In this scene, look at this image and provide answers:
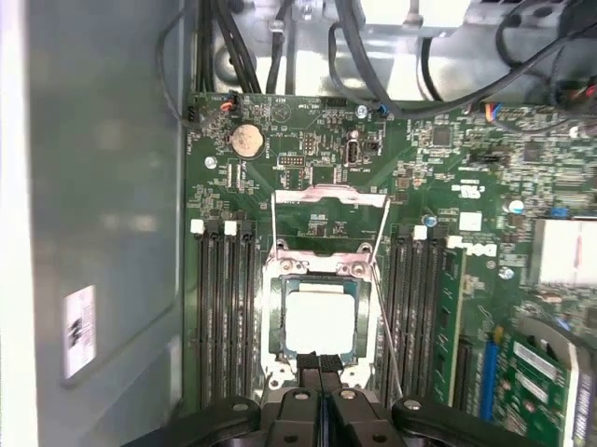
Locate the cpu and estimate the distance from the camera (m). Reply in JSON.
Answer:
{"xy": [320, 319], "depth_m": 0.239}

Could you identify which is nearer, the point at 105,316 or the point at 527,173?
the point at 105,316

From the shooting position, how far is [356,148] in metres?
0.22

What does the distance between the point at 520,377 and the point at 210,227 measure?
0.20 metres

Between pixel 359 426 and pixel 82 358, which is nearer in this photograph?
pixel 359 426

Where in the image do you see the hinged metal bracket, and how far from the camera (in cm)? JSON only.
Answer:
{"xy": [347, 196], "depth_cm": 23.7}

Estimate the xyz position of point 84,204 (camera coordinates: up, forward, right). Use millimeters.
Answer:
(9, 135, -79)

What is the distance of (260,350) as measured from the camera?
0.25 meters

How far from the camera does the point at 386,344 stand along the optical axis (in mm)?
248

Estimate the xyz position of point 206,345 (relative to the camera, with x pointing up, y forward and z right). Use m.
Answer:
(-0.079, 0.250, -0.062)

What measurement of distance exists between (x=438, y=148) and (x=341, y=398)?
0.584 ft

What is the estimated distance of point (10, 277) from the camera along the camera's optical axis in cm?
9.5

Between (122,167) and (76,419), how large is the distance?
103mm

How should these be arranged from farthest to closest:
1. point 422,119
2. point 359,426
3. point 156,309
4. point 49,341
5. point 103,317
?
point 422,119
point 156,309
point 103,317
point 49,341
point 359,426

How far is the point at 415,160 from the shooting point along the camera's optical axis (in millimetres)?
237

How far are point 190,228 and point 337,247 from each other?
0.09 meters

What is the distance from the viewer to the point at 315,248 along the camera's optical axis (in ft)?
0.80

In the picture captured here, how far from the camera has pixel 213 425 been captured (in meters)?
0.10

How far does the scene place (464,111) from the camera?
23.4 cm
